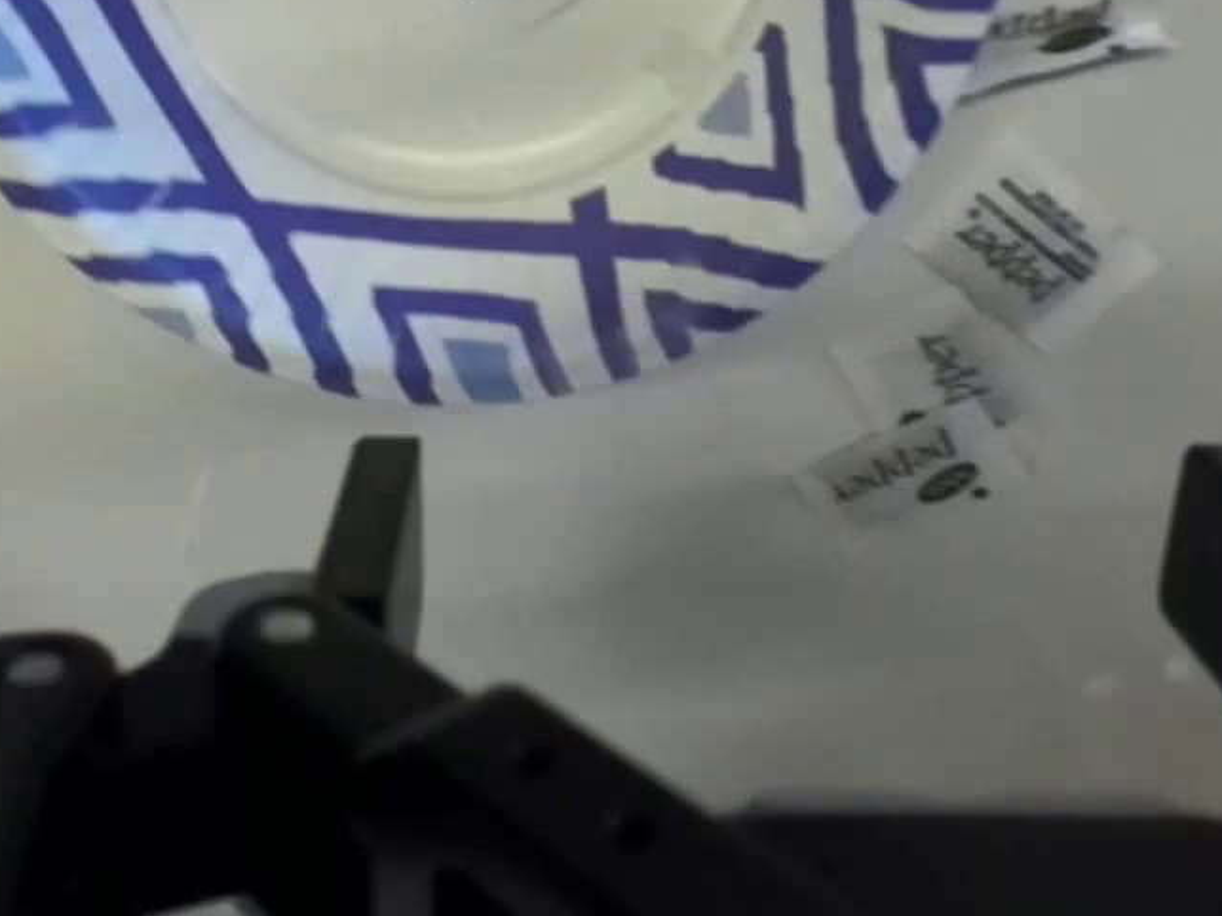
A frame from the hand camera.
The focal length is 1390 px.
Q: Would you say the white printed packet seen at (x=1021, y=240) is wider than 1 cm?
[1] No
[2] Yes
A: 2
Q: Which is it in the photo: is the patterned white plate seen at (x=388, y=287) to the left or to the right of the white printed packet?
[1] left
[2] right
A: 1
